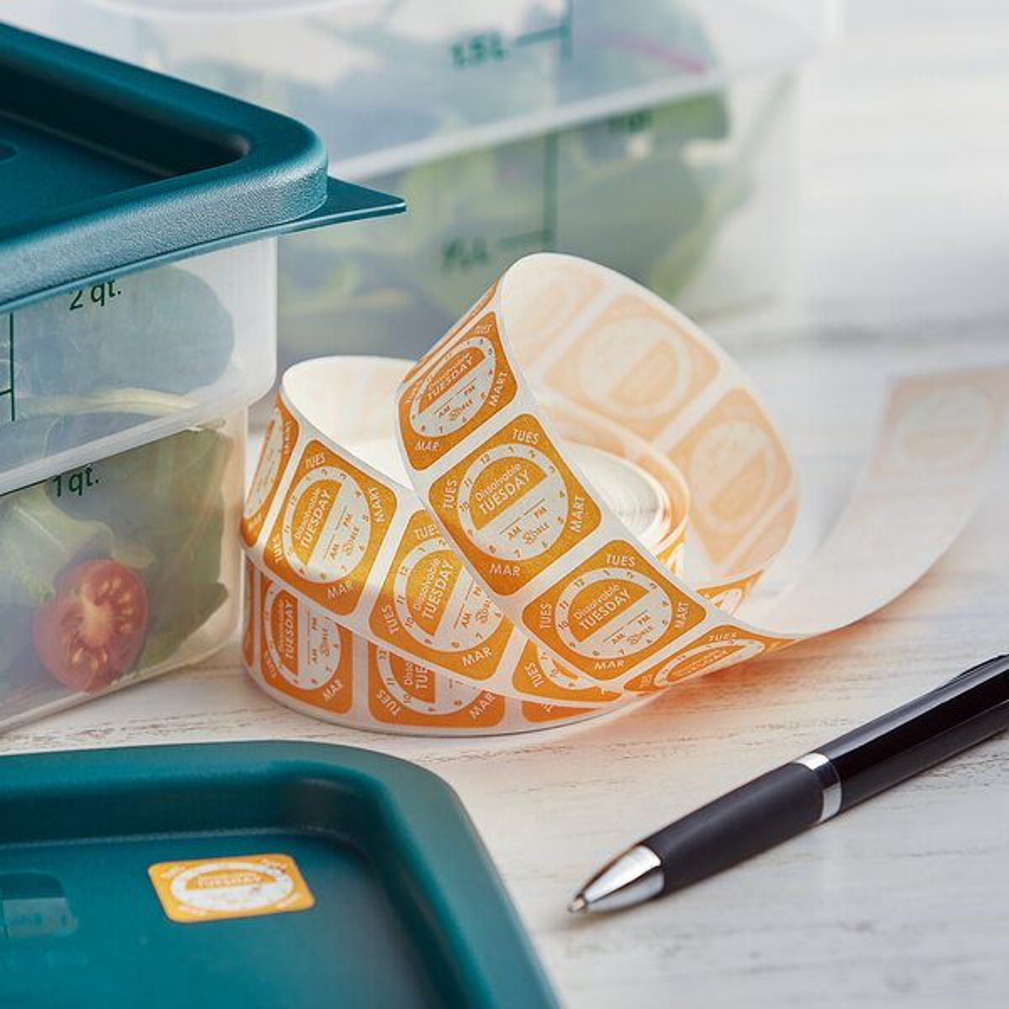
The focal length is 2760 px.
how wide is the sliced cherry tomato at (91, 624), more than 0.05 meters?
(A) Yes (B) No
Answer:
(B)
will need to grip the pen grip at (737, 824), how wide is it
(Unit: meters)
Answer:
0.011 meters
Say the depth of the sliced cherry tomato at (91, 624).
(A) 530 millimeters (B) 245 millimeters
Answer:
(A)
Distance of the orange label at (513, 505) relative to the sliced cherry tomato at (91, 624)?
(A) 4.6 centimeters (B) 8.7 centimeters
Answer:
(B)
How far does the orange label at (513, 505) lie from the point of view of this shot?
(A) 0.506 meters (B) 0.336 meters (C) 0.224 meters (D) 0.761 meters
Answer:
(A)
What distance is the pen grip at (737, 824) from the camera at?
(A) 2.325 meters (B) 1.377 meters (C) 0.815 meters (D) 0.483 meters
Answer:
(D)
